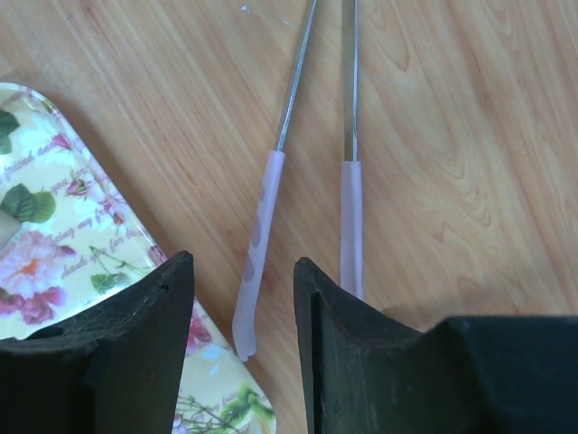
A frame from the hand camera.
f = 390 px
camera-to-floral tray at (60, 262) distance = 0.172 m
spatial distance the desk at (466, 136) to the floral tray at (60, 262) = 0.209 m
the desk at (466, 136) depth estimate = 0.205 m
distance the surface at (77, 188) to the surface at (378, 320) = 0.146 m
